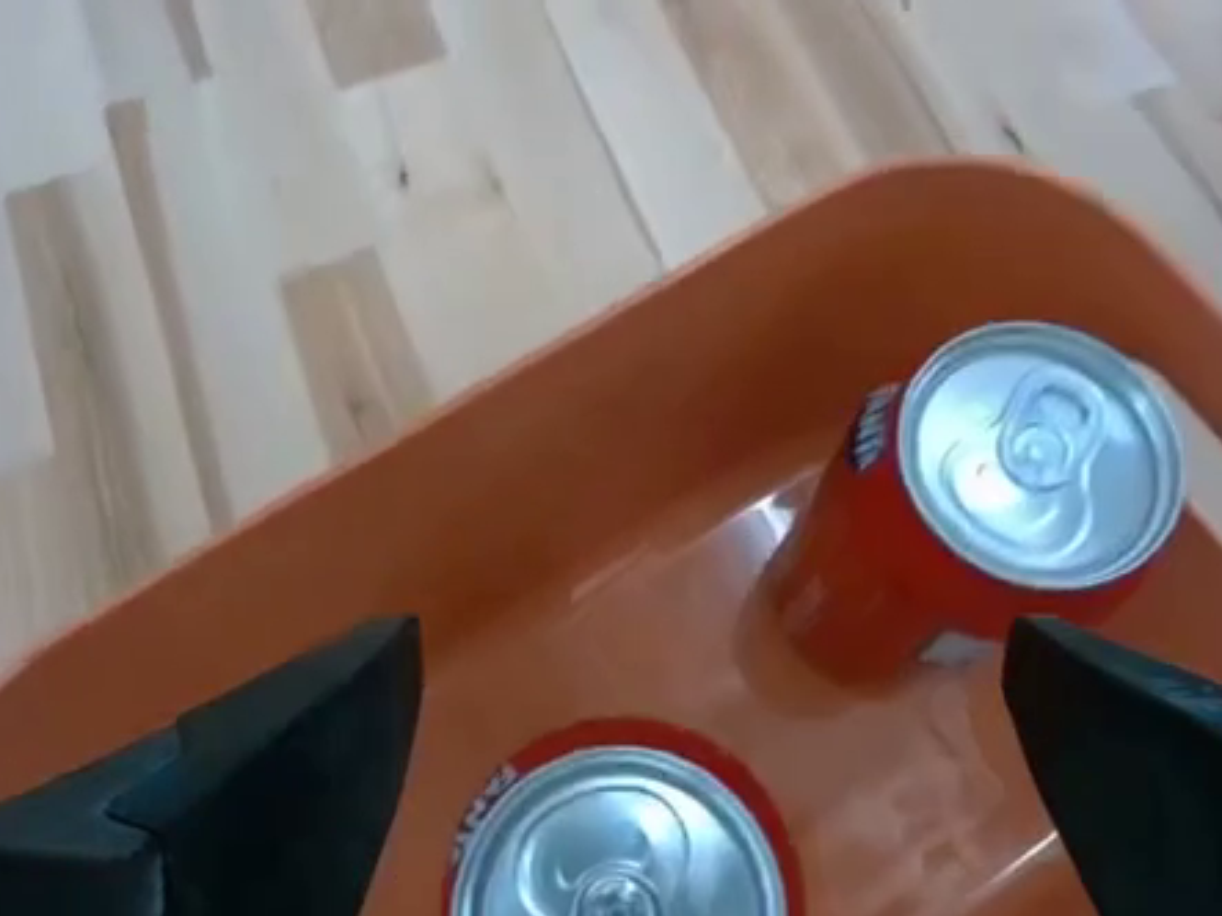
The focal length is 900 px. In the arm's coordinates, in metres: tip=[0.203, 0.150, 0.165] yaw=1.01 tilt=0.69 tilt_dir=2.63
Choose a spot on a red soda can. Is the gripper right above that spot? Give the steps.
Red soda can: pixel (994, 509)
Going straight down, the gripper lands at: (692, 750)
Error right in the picture ≈ 0.055 m
Error up in the picture ≈ 0.035 m
Picture right, in the arm's axes = (cos(yaw), sin(yaw)) = (cos(1.01), sin(1.01)) = (0.532, 0.847)
Picture up, in the arm's axes = (-sin(yaw), cos(yaw)) = (-0.847, 0.532)
Move = error right × picture right + error up × picture up = 0.055 × (0.532, 0.847) + 0.035 × (-0.847, 0.532) = (0.000, 0.065) m
New position = tip + move = (0.203, 0.150) + (0.000, 0.065) = (0.203, 0.215) m
Length of the move = √(0.000² + 0.065²) = 0.065 m
Lined up (within 0.02 m)? 0.065 ≥ 0.02, so no
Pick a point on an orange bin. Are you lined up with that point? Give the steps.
Orange bin: pixel (566, 520)
Going straight down, the gripper lands at: (692, 750)
Error right in the picture ≈ -0.036 m
Error up in the picture ≈ 0.061 m
Picture right, in the arm's axes = (cos(yaw), sin(yaw)) = (cos(1.01), sin(1.01)) = (0.532, 0.847)
Picture up, in the arm's axes = (-sin(yaw), cos(yaw)) = (-0.847, 0.532)
Move = error right × picture right + error up × picture up = -0.036 × (0.532, 0.847) + 0.061 × (-0.847, 0.532) = (-0.071, 0.002) m
New position = tip + move = (0.203, 0.150) + (-0.071, 0.002) = (0.132, 0.152) m
Length of the move = √((-0.071)² + 0.002²) = 0.071 m
Lined up (within 0.02 m)? 0.071 ≥ 0.02, so no
